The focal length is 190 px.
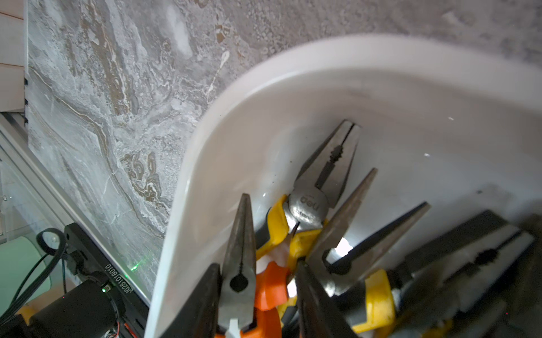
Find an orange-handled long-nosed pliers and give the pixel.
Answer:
[239, 249]

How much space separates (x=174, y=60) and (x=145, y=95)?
1.57 inches

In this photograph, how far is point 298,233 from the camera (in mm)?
103

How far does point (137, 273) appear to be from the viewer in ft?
0.721

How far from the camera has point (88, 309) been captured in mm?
200

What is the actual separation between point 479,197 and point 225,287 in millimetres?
116

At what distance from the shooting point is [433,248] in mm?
88

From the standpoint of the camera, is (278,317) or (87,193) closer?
(278,317)

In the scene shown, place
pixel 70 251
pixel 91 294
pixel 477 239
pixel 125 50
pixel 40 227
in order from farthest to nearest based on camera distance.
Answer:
pixel 40 227
pixel 70 251
pixel 91 294
pixel 125 50
pixel 477 239

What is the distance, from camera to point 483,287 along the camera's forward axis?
0.071 metres

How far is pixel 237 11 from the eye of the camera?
0.108 metres

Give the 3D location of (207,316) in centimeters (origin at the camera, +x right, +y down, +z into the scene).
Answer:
(-2.0, 5.2, 7.0)

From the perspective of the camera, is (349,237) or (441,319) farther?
(349,237)

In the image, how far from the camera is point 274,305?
0.324 ft

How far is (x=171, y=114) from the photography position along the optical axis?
5.71 inches

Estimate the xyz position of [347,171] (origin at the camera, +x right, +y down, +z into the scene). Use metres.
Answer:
(0.041, 0.002, 0.090)

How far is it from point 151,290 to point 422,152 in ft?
0.897

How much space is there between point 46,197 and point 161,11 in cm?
31.2
